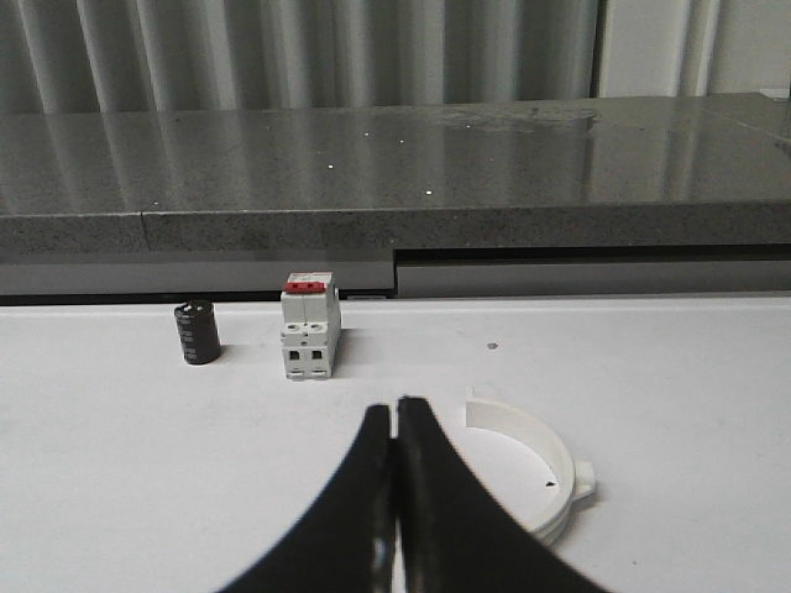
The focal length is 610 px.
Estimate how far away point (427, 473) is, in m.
0.086
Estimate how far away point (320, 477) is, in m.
0.380
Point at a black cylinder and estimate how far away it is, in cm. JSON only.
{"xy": [195, 324], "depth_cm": 49.0}
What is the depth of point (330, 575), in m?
0.063
